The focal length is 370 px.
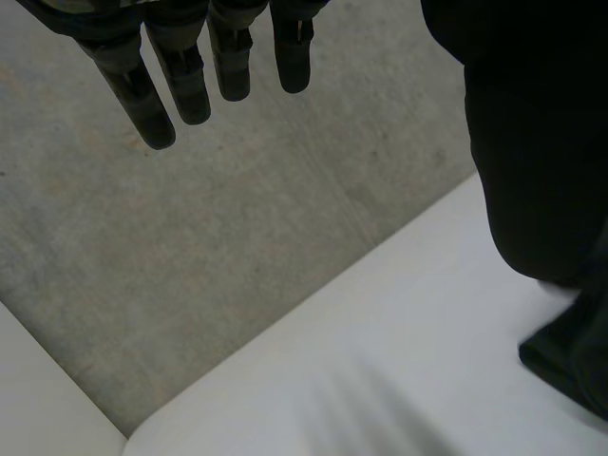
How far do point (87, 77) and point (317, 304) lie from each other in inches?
21.27

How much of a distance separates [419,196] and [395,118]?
159 mm

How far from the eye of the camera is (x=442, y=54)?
0.724 meters

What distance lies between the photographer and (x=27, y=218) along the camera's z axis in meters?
0.597

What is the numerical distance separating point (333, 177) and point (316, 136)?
0.267 ft

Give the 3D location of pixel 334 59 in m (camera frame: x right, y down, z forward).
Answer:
(0.055, -0.315, 0.681)

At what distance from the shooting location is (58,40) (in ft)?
1.921

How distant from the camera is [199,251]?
660 mm

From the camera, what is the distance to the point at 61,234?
0.610m

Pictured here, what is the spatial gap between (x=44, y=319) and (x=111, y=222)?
0.641ft

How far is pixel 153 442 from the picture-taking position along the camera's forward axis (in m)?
0.574

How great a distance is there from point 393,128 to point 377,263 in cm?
26.3

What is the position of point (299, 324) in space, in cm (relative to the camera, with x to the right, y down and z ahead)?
(-0.9, 16.3, 65.1)

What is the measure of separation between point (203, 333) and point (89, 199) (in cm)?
30.1

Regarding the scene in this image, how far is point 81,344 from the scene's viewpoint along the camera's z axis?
0.631m

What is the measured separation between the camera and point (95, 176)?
613 millimetres

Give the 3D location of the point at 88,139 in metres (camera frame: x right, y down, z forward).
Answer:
(-0.354, -0.151, 0.606)

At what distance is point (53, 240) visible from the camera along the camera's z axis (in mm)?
608
